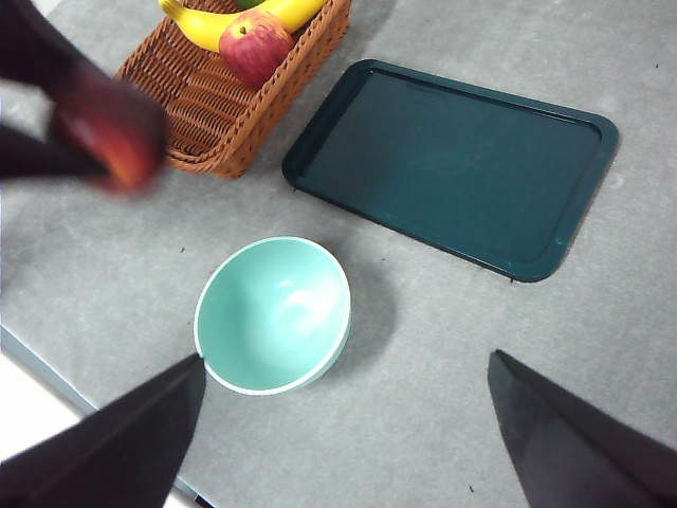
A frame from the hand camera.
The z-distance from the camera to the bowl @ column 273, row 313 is 40.4 cm.
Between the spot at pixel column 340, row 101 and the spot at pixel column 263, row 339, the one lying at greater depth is the spot at pixel column 340, row 101.
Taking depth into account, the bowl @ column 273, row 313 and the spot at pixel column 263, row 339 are 2.3 cm apart.
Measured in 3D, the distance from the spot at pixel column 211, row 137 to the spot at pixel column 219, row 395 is 27.1 cm.
